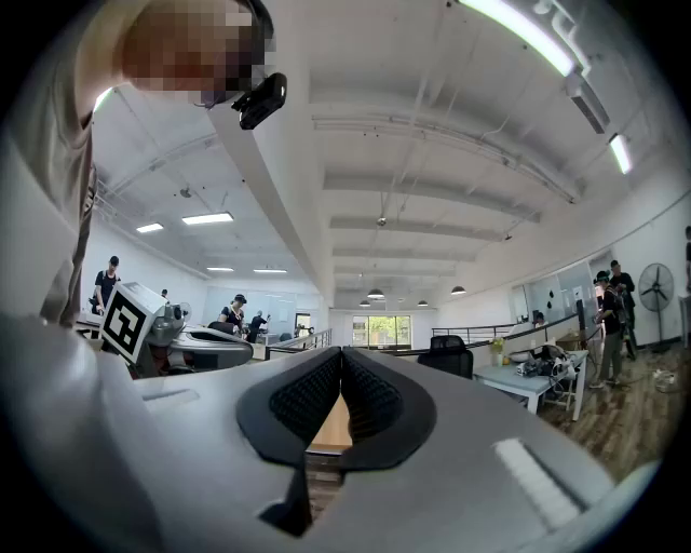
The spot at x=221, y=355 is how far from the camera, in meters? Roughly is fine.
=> 0.15 m
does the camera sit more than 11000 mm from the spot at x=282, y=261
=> nope
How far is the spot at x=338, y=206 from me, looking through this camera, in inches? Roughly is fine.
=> 144 in
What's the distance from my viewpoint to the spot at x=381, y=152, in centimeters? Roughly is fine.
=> 221 cm
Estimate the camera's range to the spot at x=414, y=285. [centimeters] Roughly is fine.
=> 668 cm
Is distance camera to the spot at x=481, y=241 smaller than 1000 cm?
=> yep
